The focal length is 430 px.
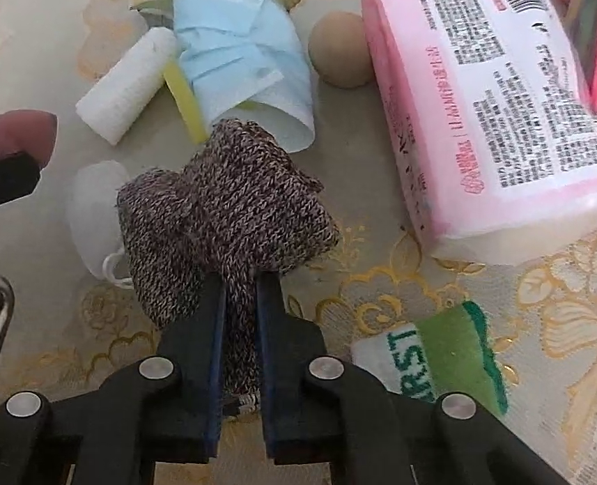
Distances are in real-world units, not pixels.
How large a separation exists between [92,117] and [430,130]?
0.192 meters

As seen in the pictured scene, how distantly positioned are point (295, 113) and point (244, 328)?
0.102 meters

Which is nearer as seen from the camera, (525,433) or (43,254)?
(525,433)

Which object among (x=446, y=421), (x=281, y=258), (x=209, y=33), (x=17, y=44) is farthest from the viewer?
(x=17, y=44)

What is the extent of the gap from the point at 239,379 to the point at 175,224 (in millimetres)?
53

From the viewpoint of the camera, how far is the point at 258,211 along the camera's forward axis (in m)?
0.126

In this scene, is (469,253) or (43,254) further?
(43,254)

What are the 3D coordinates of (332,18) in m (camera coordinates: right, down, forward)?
(0.020, -0.112, 0.196)

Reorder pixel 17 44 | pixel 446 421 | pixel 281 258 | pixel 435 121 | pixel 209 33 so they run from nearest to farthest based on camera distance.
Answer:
pixel 446 421 < pixel 281 258 < pixel 435 121 < pixel 209 33 < pixel 17 44

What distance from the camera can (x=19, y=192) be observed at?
15.1cm

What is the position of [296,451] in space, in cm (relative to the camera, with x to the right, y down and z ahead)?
(0.1, 3.9, 7.3)

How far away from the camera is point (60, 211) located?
0.233m

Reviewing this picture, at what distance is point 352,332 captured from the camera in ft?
0.613

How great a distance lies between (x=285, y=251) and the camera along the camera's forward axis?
0.128 meters

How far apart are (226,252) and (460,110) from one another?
0.337ft

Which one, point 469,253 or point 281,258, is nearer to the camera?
point 281,258

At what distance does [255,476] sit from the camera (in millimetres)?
171

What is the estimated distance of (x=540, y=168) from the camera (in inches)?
5.36

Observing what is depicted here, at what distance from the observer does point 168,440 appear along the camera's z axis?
7.1 cm

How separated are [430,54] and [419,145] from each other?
4.1cm

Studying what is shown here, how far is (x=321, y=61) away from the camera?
20.2cm

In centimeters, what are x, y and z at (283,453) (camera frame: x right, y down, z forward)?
(-0.2, 4.0, 7.3)

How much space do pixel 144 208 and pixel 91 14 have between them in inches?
10.85
